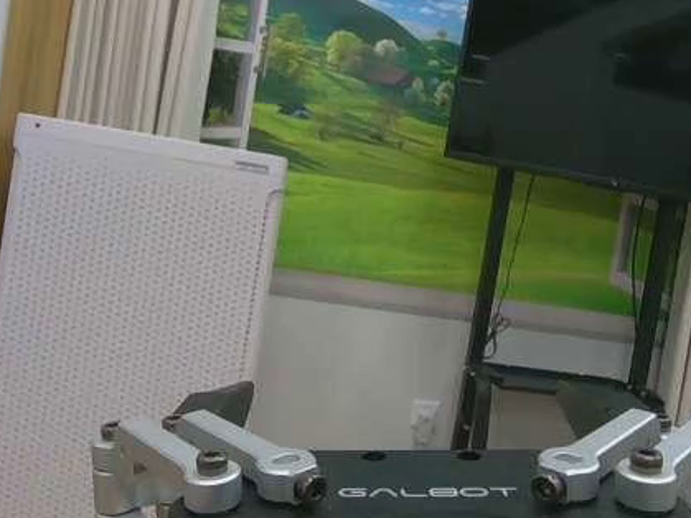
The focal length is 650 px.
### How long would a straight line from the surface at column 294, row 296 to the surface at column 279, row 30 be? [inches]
They're about 30.7 inches apart.

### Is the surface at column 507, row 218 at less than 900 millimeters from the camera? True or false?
false

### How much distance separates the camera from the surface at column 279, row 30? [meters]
1.888 meters from the camera.

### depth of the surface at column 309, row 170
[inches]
I'd estimate 75.7 inches.

